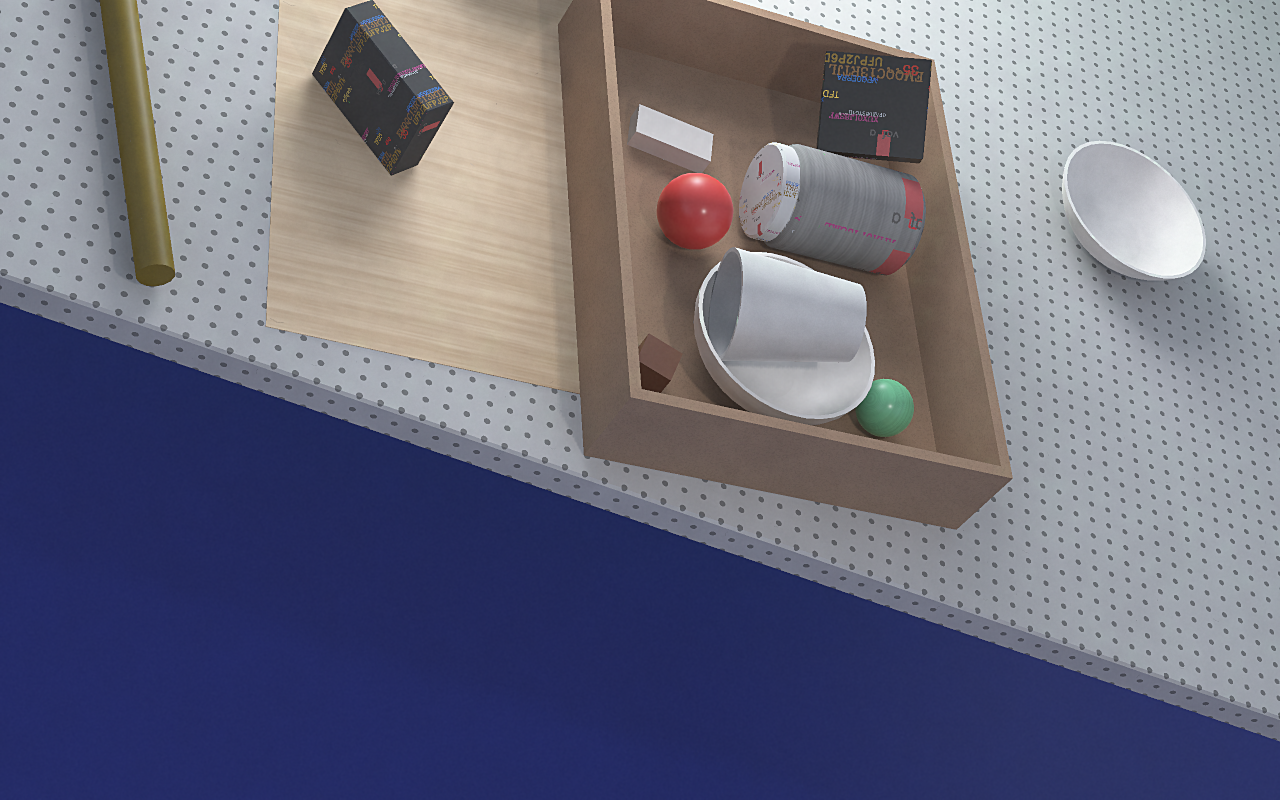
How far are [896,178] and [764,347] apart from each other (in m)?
0.219

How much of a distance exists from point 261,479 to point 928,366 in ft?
2.398

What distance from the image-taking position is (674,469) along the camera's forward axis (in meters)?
1.532

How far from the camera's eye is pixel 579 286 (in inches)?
62.15

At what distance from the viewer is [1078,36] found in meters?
2.036

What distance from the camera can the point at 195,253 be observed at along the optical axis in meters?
1.458

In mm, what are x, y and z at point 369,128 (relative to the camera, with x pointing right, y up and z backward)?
(-191, 192, -1566)

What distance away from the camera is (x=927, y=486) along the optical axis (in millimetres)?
1572

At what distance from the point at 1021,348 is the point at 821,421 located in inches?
10.82

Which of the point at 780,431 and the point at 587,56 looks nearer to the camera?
the point at 780,431

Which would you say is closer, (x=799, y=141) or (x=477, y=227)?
(x=477, y=227)

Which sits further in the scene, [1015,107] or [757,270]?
[1015,107]

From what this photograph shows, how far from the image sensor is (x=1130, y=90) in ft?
6.646

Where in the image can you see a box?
(382, 87)

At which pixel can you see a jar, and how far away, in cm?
[832, 208], 164.7 cm

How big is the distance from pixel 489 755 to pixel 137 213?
0.804 m

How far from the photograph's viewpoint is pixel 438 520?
2186 mm

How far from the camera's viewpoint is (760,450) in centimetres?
151.9

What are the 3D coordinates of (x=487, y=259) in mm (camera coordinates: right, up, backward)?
(-108, 99, -1567)
